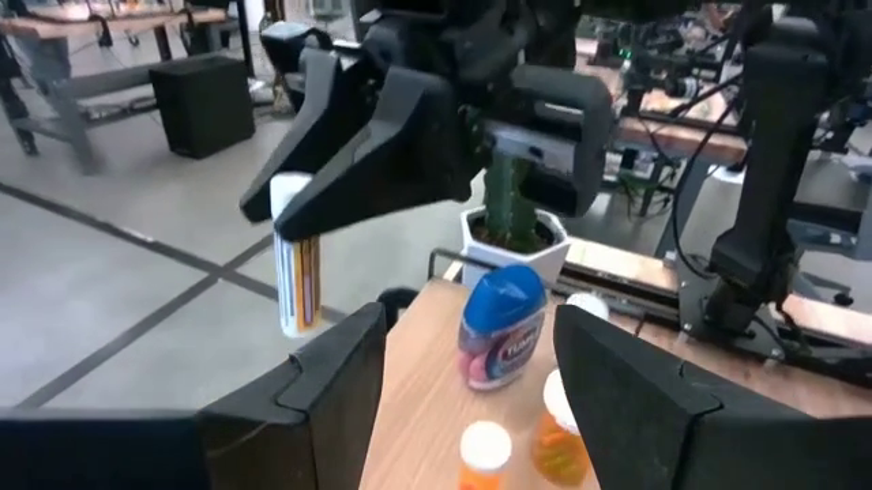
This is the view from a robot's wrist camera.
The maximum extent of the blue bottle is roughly 0.098 metres.
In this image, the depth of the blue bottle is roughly 0.304 metres.
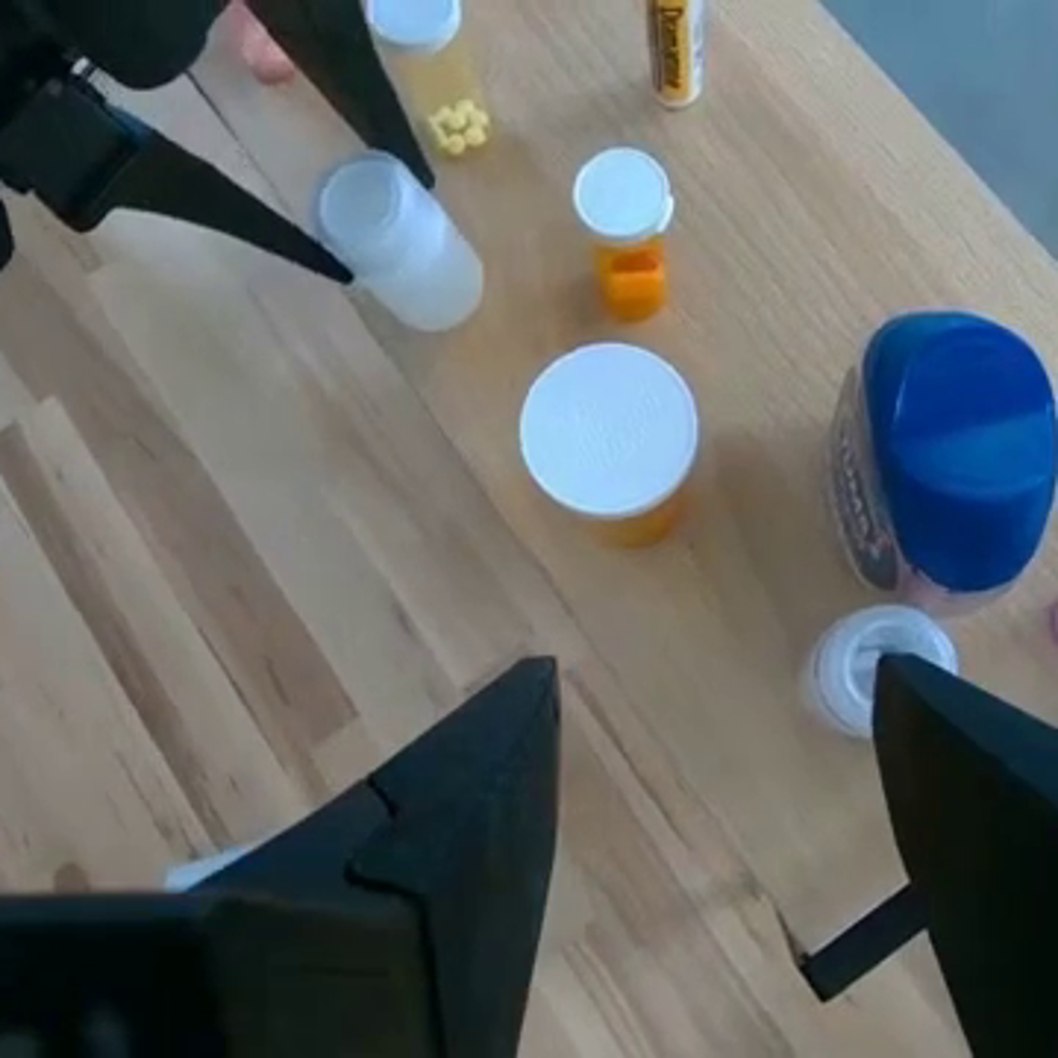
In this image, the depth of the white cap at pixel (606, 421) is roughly 0.241 metres.
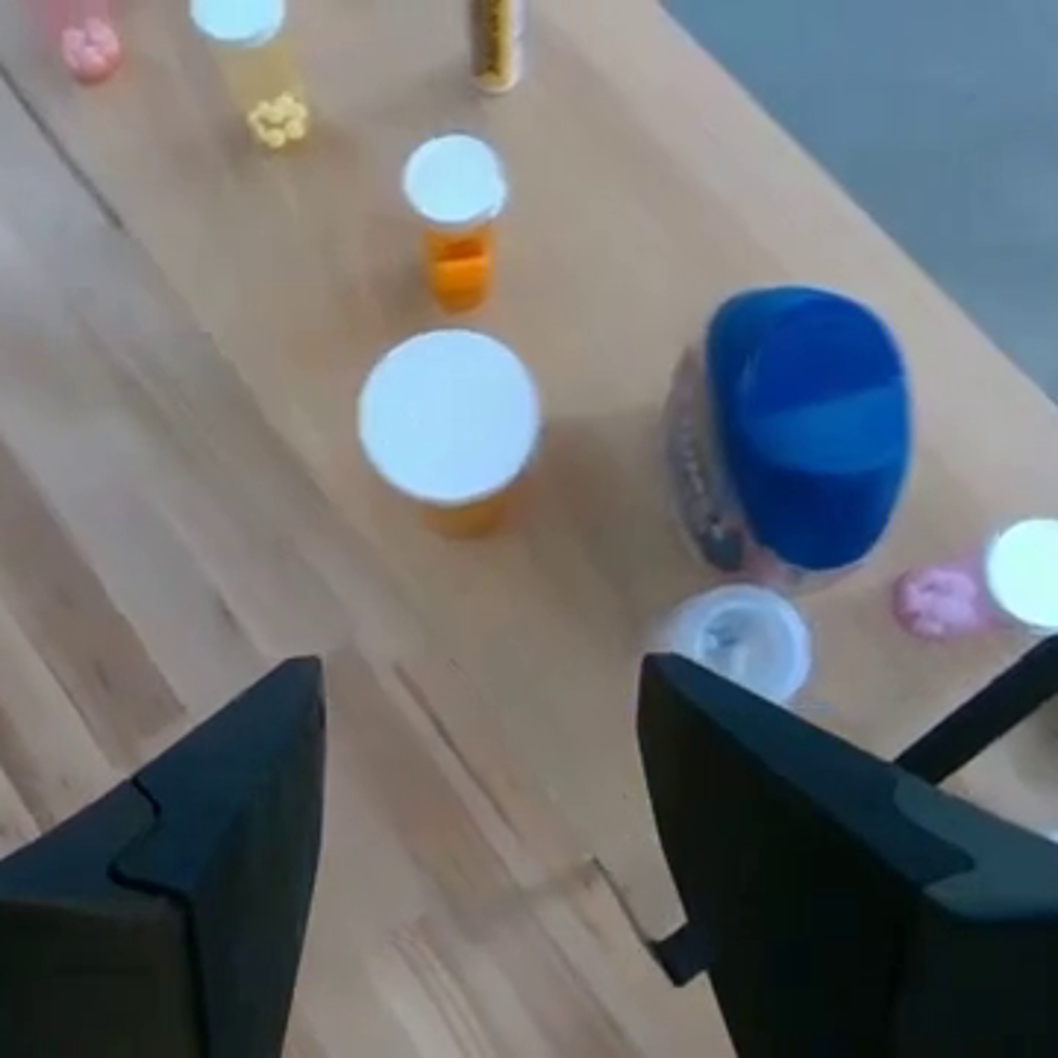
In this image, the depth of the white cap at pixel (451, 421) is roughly 0.239 metres.
